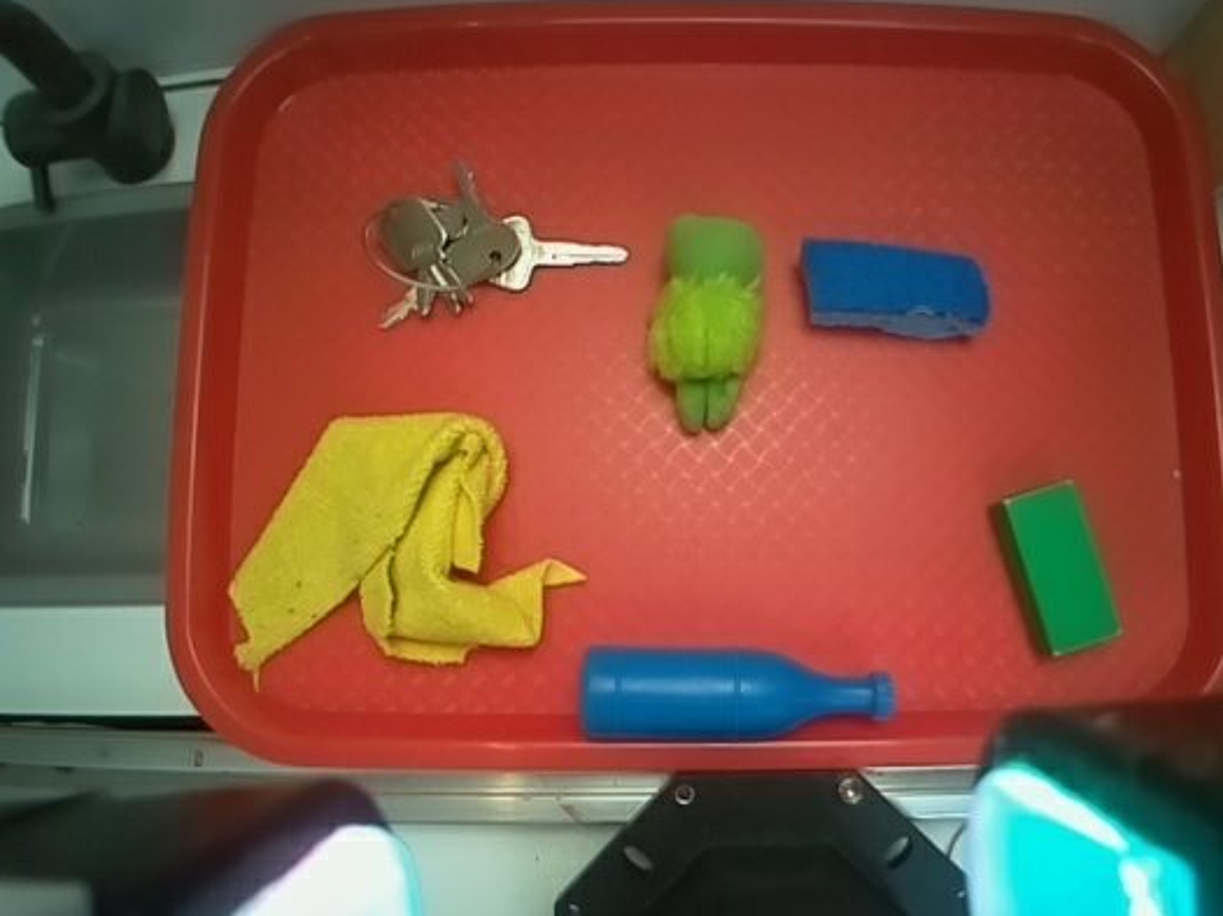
If someone who confuses left with right were asked to point at the object on the left here, which would they point at, the green block at <1056, 565> or the blue bottle at <720, 693>? The green block.
To set a block down between the green block at <1056, 565> and the blue bottle at <720, 693> in the image, which side of the blue bottle at <720, 693> should it go on, right or left? Right.
